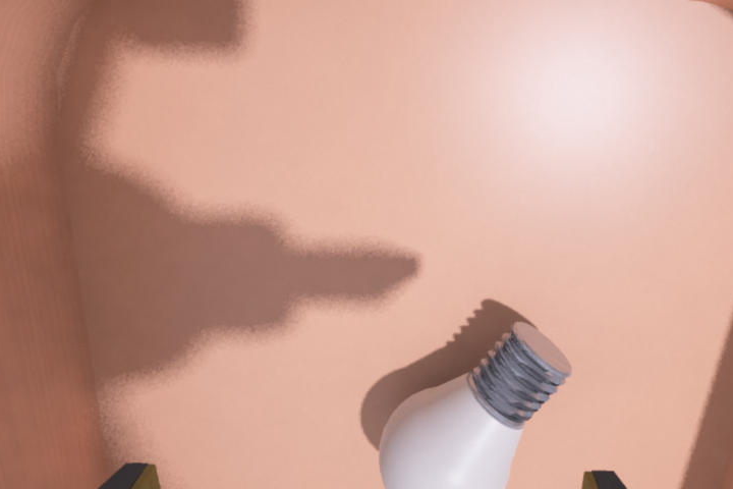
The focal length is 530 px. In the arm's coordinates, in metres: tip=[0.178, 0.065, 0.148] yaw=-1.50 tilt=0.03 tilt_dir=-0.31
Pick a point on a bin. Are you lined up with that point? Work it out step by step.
Bin: pixel (423, 218)
Spot straight below the gripper: (400, 261)
Gap right in the picture ≈ 0.008 m
Gap up in the picture ≈ 0.016 m
Picture right, in the arm's axes = (cos(yaw), sin(yaw)) = (cos(-1.50), sin(-1.50)) = (0.071, -0.997)
Picture up, in the arm's axes = (-sin(yaw), cos(yaw)) = (0.997, 0.071)
Move = gap right · picture right + gap up · picture up = 0.008 · (0.071, -0.997) + 0.016 · (0.997, 0.071) = (0.017, -0.007) m
Target = tip + move = (0.178, 0.065) + (0.017, -0.007) = (0.195, 0.058) m
Distance to move = √(0.017² + (-0.007)²) = 0.018 m
Lined up (within 0.02 m)? 0.018 < 0.02, so yes
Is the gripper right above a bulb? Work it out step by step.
Bulb: pixel (472, 418)
Spot straight below the gripper: (400, 261)
Gap right in the picture ≈ 0.026 m
Gap up in the picture ≈ -0.041 m
Picture right, in the arm's axes = (cos(yaw), sin(yaw)) = (cos(-1.50), sin(-1.50)) = (0.071, -0.997)
Picture up, in the arm's axes = (-sin(yaw), cos(yaw)) = (0.997, 0.071)
Move = gap right · picture right + gap up · picture up = 0.026 · (0.071, -0.997) + (-0.041) · (0.997, 0.071) = (-0.039, -0.029) m
Target = tip + move = (0.178, 0.065) + (-0.039, -0.029) = (0.139, 0.036) m
Distance to move = √((-0.039)² + (-0.029)²) = 0.049 m
Lined up (within 0.02 m)? 0.049 ≥ 0.02, so no
